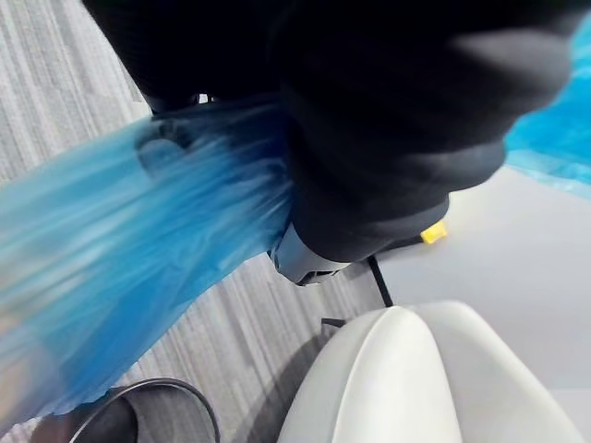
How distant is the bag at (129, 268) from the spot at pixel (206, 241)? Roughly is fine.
2 cm

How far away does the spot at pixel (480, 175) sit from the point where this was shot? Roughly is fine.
8 cm

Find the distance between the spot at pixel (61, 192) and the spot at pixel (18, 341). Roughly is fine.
5 cm

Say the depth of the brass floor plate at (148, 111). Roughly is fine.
not found

